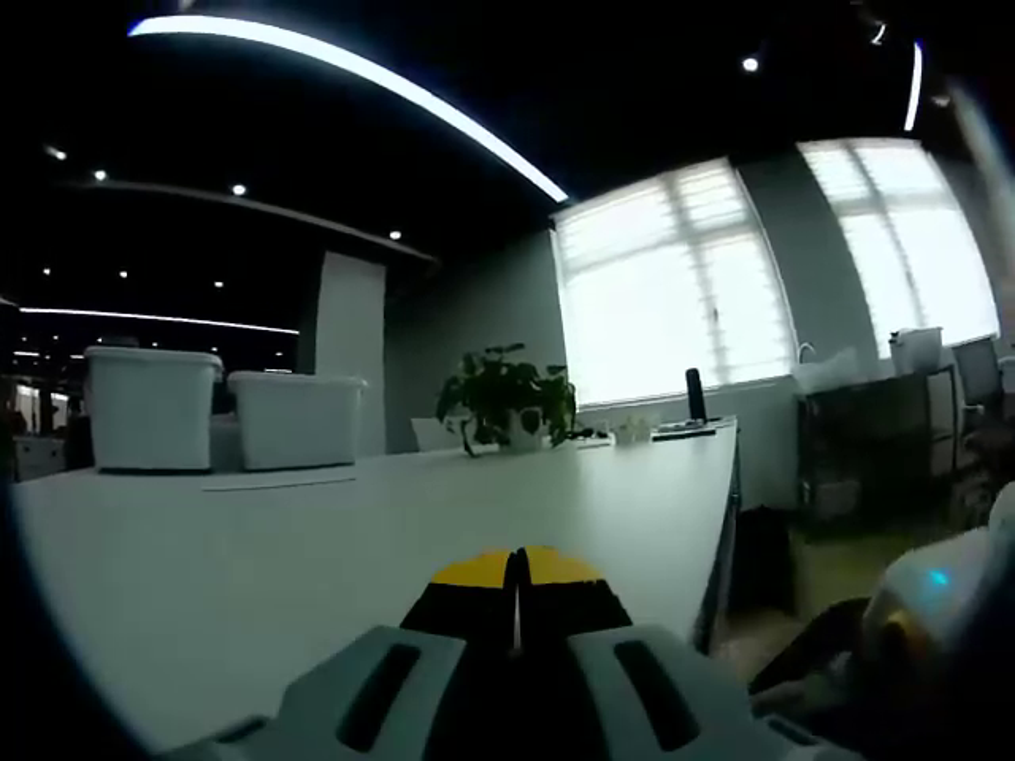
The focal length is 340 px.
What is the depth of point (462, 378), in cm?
103.2
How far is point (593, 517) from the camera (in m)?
0.249
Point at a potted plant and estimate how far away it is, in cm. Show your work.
Pixel: (509, 400)
Edges: (438, 406), (572, 390)
Size in pixels = √((572 - 438)² + (406 - 390)²) = 135 px
Physical size ≈ 40.0 cm
Distance from the camera = focal length × physical size / size in pixels = 340 × 40.0 / 135 = 100.7 cm
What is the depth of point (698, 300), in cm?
202.3
